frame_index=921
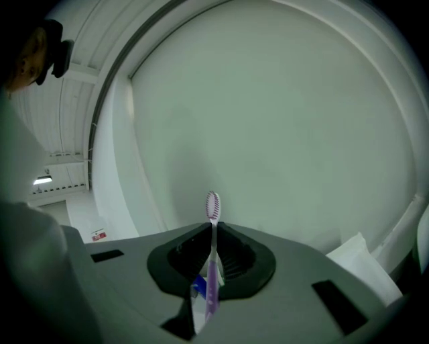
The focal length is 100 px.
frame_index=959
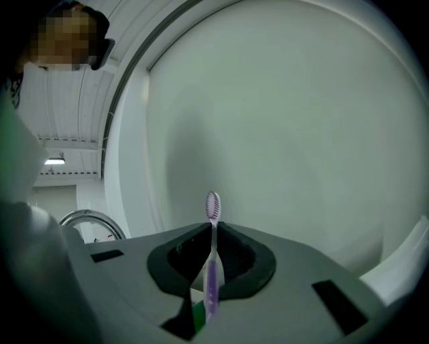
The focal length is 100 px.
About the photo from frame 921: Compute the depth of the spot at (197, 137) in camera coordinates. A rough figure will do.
Its depth is about 39 centimeters.

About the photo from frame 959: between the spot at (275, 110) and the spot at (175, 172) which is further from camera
The spot at (175, 172) is the farther one.

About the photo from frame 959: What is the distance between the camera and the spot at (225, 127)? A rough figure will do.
27 centimeters, roughly.

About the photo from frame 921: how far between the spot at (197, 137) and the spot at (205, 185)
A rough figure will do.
My estimate is 20 centimeters.

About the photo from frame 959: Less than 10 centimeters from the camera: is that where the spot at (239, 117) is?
No

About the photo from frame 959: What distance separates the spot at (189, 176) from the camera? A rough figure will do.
34 centimeters or so.

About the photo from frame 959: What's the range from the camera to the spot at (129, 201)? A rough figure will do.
36 centimeters, roughly.

